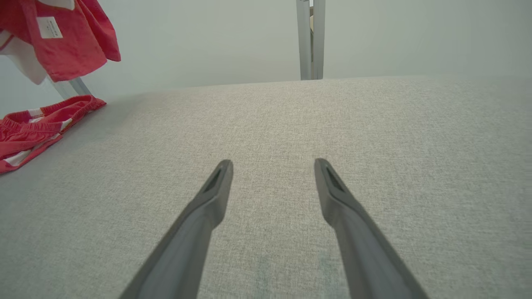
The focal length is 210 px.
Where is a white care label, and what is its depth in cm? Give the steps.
Position in the image: (48, 28)
Endpoints: (49, 16), (50, 37)
Span in the image = sqrt((50 - 49)^2 + (37 - 16)^2) = 21 px
True span: about 2.9 cm
Distance = focal length * true span / span in the image = 210 * 2.9 / 21 = 29.0 cm
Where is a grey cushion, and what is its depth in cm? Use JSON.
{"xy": [422, 139], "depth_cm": 22.3}
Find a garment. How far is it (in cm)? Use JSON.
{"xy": [71, 35], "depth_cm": 30.0}
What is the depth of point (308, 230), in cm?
16.9
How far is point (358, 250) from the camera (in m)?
0.064
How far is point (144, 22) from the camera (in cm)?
67.0
